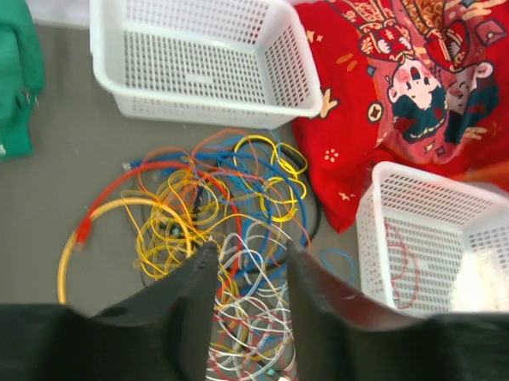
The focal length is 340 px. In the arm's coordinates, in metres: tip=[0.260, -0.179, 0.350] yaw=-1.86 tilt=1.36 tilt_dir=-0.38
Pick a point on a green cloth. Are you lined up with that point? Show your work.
Green cloth: at (7, 59)
Going straight down, the gripper lands at: (152, 329)
Offset right in the image ~ -0.213 m
Offset up in the image ~ 0.268 m
Image right, in the arm's axes = (cos(yaw), sin(yaw)) = (cos(-1.86), sin(-1.86)) = (-0.285, -0.958)
Image up, in the arm's axes = (-sin(yaw), cos(yaw)) = (0.958, -0.285)
Move = offset right * image right + offset up * image up = -0.213 * (-0.285, -0.958) + 0.268 * (0.958, -0.285) = (0.317, 0.128) m
New position = tip + move = (0.260, -0.179) + (0.317, 0.128) = (0.577, -0.051) m
Distance to move = sqrt(0.317**2 + 0.128**2) = 0.342 m
Lined up (within 0.02 m)? 0.342 >= 0.02, so no
